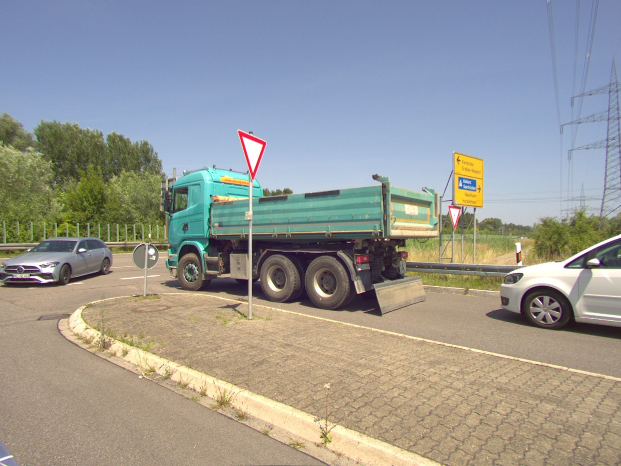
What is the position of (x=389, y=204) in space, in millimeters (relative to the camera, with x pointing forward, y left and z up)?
(7065, -1406, 504)

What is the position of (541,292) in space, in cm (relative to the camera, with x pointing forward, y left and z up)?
(642, -363, -92)

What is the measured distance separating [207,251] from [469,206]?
26.7 ft

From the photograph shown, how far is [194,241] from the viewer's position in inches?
419

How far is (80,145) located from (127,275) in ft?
187

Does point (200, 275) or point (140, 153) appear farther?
point (140, 153)

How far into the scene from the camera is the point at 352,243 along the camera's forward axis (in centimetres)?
920

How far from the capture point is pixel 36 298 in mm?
9312

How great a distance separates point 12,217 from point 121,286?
1614 cm

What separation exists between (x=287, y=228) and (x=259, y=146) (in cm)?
255

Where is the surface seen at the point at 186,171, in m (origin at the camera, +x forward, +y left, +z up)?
(11.45, 3.76, 1.81)

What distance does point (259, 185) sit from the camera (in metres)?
12.0

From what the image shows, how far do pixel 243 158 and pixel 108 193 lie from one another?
3034cm

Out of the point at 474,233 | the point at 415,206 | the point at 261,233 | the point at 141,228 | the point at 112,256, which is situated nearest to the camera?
the point at 415,206

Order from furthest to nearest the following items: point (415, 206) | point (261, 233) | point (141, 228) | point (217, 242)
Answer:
1. point (141, 228)
2. point (217, 242)
3. point (261, 233)
4. point (415, 206)

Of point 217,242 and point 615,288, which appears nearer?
point 615,288

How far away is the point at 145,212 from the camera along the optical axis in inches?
1257

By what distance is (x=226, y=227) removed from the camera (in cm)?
975

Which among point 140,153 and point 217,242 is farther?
point 140,153

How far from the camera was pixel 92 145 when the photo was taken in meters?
67.1

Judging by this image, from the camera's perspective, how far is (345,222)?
7689 mm

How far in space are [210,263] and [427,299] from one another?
5470mm

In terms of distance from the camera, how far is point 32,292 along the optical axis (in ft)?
33.9
